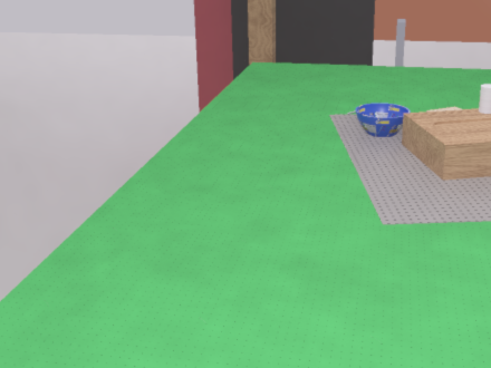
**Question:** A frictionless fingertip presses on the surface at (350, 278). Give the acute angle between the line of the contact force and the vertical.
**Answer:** about 0°

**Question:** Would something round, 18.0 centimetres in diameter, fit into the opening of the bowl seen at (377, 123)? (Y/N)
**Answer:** N

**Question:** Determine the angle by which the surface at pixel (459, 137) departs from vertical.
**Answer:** about 90°

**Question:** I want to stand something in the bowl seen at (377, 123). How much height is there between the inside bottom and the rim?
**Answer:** about 3.6 centimetres

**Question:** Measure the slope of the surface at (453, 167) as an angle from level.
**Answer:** about 90°

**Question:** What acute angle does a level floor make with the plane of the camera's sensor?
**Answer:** about 67°

